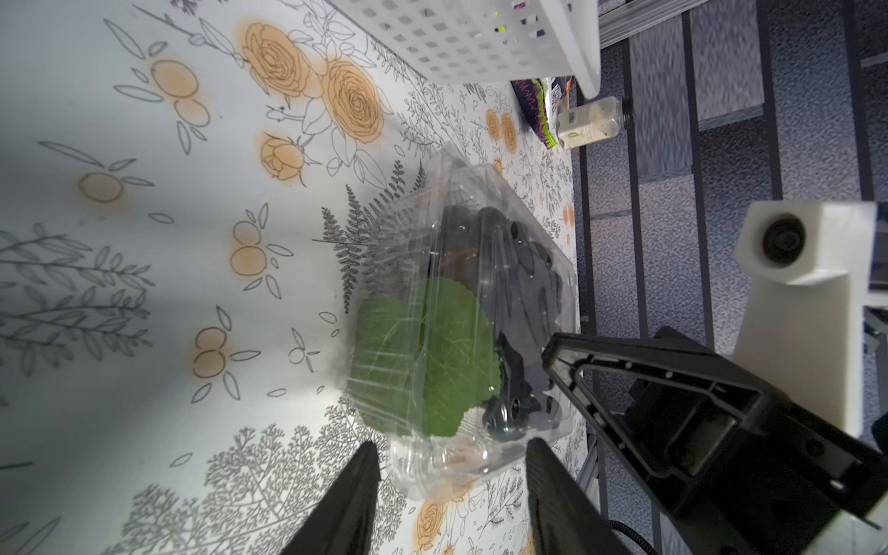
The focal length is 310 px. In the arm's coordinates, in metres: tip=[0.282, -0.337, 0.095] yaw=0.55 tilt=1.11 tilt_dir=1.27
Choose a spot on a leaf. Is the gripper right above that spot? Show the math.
Leaf: pixel (78, 157)
Going straight down, the gripper lands at: (306, 416)
Error right in the picture ~ -0.074 m
Error up in the picture ~ 0.080 m
Picture right, in the arm's axes = (cos(yaw), sin(yaw)) = (cos(0.55), sin(0.55)) = (0.853, 0.523)
Picture up, in the arm's axes = (-sin(yaw), cos(yaw)) = (-0.523, 0.853)
Move = error right * picture right + error up * picture up = -0.074 * (0.853, 0.523) + 0.080 * (-0.523, 0.853) = (-0.105, 0.030) m
New position = tip + move = (0.282, -0.337) + (-0.105, 0.030) = (0.177, -0.307) m
Length of the move = sqrt((-0.105)**2 + 0.030**2) = 0.109 m
Lined up (within 0.02 m)? 0.109 >= 0.02, so no
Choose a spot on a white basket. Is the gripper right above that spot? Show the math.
White basket: pixel (464, 41)
Going straight down, the gripper lands at: (306, 416)
Error right in the picture ~ 0.037 m
Error up in the picture ~ 0.172 m
Picture right, in the arm's axes = (cos(yaw), sin(yaw)) = (cos(0.55), sin(0.55)) = (0.853, 0.523)
Picture up, in the arm's axes = (-sin(yaw), cos(yaw)) = (-0.523, 0.853)
Move = error right * picture right + error up * picture up = 0.037 * (0.853, 0.523) + 0.172 * (-0.523, 0.853) = (-0.058, 0.166) m
New position = tip + move = (0.282, -0.337) + (-0.058, 0.166) = (0.224, -0.171) m
Length of the move = sqrt((-0.058)**2 + 0.166**2) = 0.176 m
Lined up (within 0.02 m)? 0.176 >= 0.02, so no
